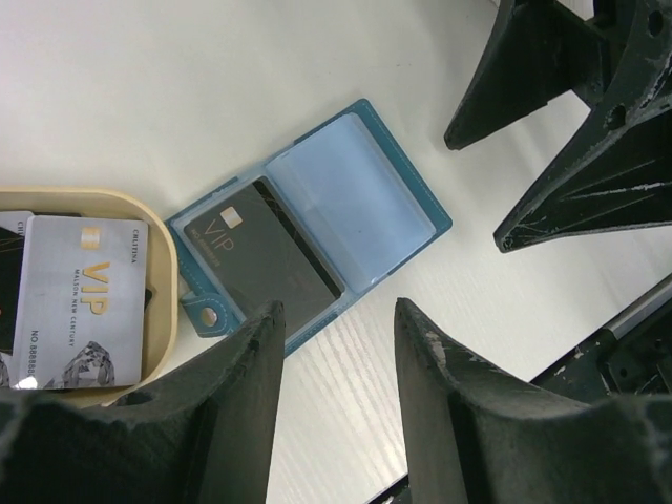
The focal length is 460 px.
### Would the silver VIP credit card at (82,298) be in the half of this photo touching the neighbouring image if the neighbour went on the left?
yes

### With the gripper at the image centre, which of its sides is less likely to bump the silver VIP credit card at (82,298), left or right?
right

